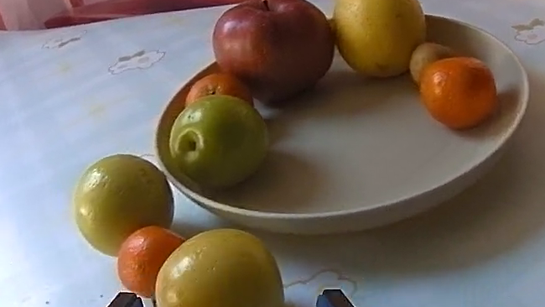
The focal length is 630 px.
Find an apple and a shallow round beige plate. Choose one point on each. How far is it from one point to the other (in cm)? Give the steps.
Apple: pixel (274, 42), depth ≈ 34.5 cm
Shallow round beige plate: pixel (358, 156), depth ≈ 31.5 cm
Offset across the image ≈ 7.6 cm
Depth offset = 34.5 − 31.5 = 3.0 cm
Distance = √(offset across the image² + depth offset²) = √(7.6² + 3.0²) = 8.2 cm
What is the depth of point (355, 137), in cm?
32.8
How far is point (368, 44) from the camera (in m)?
0.34
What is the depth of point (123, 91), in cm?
45.7
